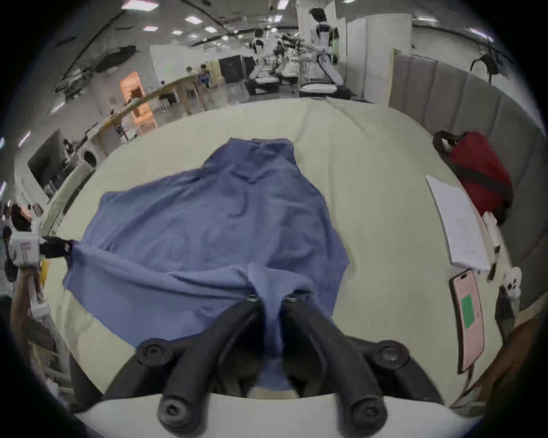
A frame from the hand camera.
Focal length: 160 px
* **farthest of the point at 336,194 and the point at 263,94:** The point at 263,94
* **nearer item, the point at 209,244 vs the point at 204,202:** The point at 209,244
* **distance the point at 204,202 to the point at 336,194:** 7.9 inches
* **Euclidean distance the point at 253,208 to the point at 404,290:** 8.9 inches
